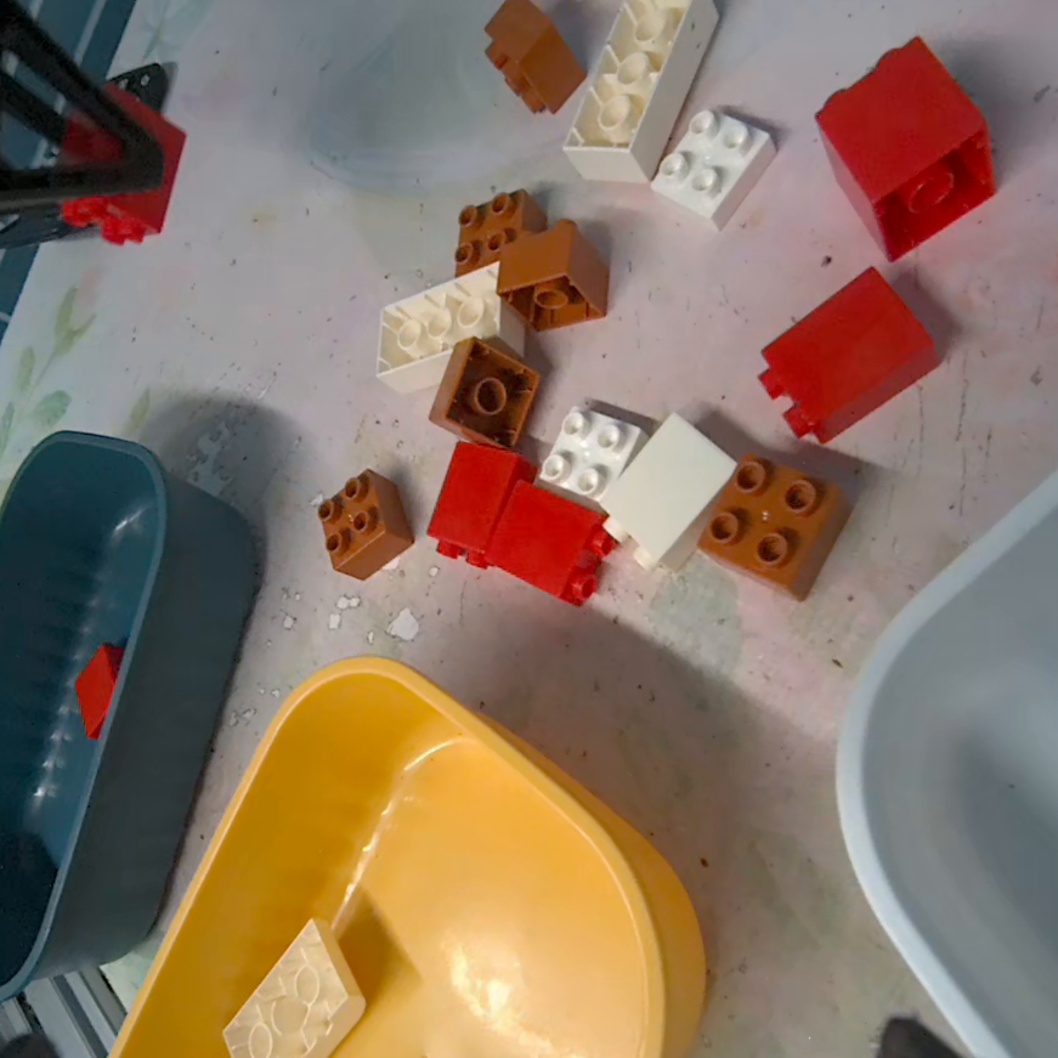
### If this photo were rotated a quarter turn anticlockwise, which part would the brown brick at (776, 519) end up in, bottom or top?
Top.

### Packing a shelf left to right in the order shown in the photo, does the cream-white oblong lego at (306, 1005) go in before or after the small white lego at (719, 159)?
Before.

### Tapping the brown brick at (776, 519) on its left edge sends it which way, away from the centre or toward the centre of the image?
Away from the centre.

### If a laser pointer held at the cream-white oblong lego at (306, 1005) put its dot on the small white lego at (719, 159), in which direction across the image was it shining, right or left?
Right.

